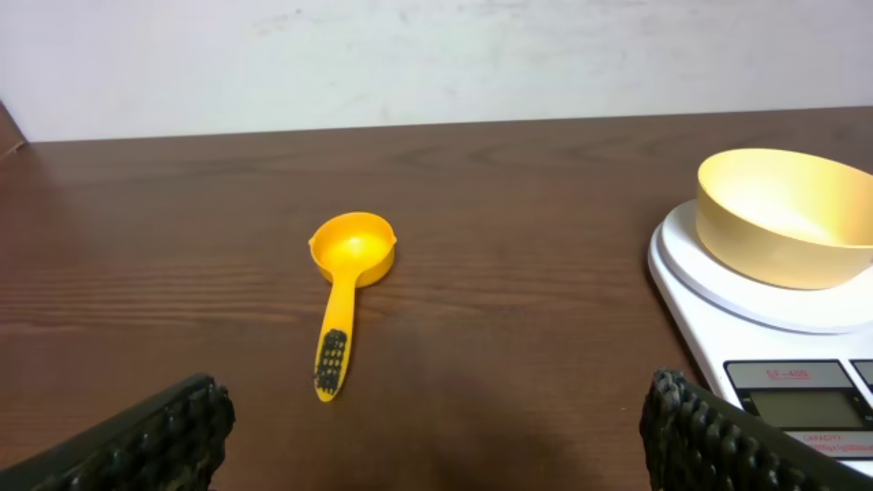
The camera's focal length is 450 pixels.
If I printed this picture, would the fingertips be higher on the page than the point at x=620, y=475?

yes

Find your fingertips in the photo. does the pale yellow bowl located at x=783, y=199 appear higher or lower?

higher

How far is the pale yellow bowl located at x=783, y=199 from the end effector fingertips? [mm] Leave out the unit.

345

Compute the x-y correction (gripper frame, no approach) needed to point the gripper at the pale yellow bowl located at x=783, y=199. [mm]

251 to the right and 38 down

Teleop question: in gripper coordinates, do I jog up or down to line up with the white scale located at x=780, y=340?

down

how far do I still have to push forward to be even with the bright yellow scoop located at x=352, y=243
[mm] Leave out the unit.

251

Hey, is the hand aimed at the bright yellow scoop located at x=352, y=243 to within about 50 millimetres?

no

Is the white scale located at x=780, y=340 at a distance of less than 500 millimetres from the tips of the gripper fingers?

yes

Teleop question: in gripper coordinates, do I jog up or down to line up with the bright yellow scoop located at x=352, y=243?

down

